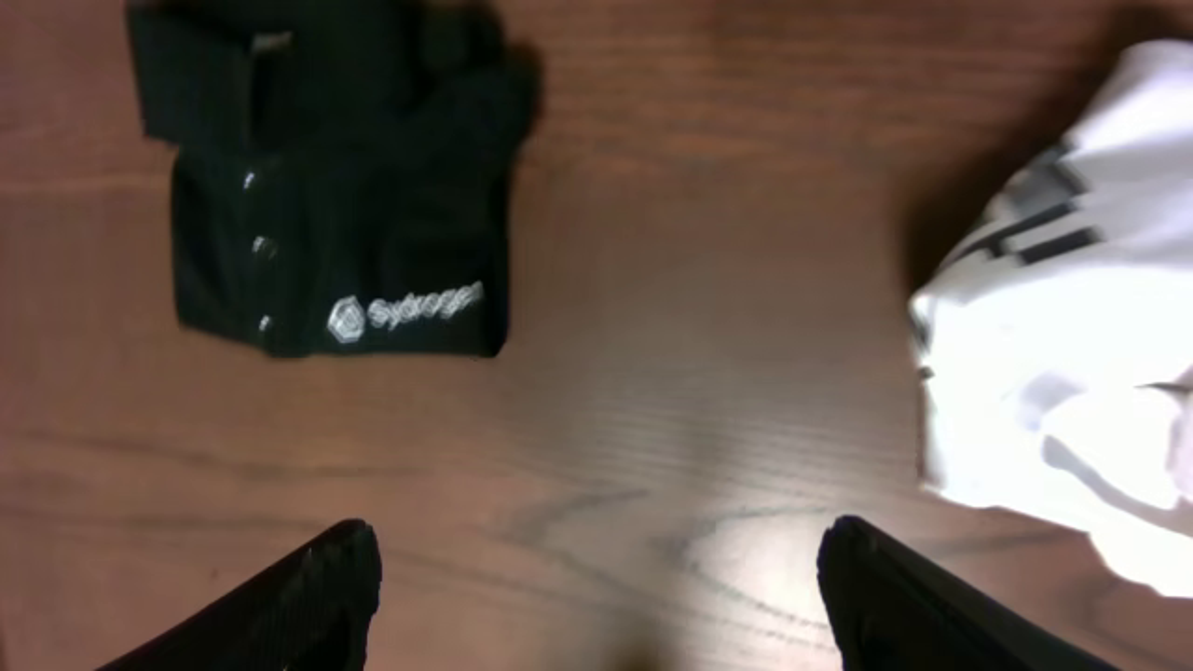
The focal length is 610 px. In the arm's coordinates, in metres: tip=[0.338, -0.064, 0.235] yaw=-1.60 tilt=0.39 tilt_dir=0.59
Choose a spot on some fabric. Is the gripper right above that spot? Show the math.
Fabric: pixel (342, 110)
Where the gripper would land: (701, 336)
Offset right in the picture ≈ -0.185 m
Offset up in the picture ≈ 0.116 m
Picture right, in the arm's axes = (cos(yaw), sin(yaw)) = (cos(-1.60), sin(-1.60)) = (-0.029, -1.000)
Picture up, in the arm's axes = (-sin(yaw), cos(yaw)) = (1.000, -0.029)
Move = offset right × picture right + offset up × picture up = -0.185 × (-0.029, -1.000) + 0.116 × (1.000, -0.029) = (0.121, 0.182) m
Goal = tip + move = (0.338, -0.064) + (0.121, 0.182) = (0.459, 0.118) m
Length of the move = √(0.121² + 0.182²) = 0.219 m
Lined up (within 0.02 m)? 0.219 ≥ 0.02, so no
